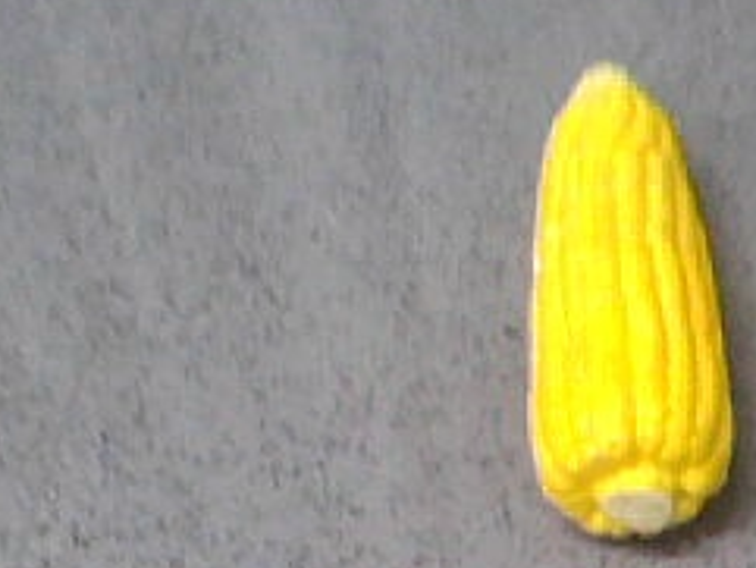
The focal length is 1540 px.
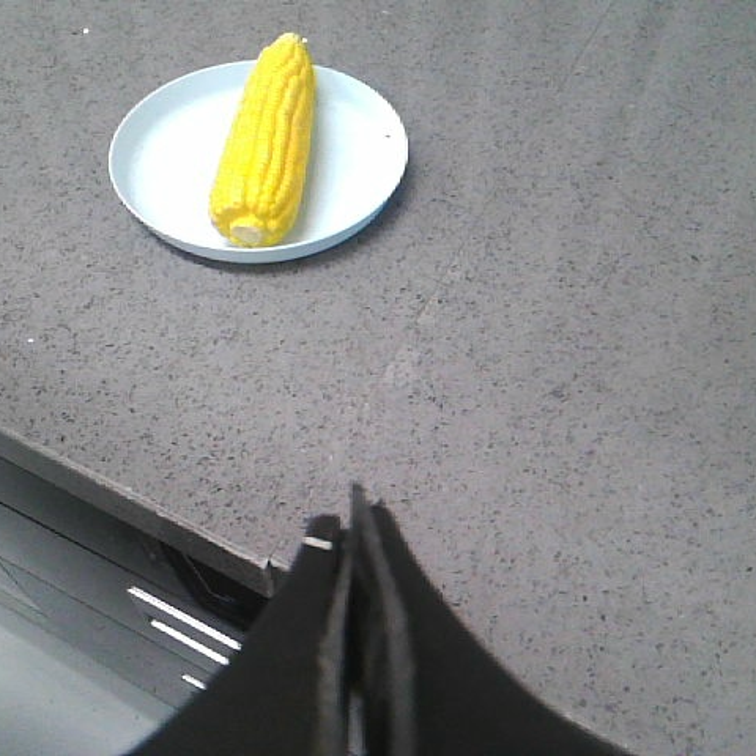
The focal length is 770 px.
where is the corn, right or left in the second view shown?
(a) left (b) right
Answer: a
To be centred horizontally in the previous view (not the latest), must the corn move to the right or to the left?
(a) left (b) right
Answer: a
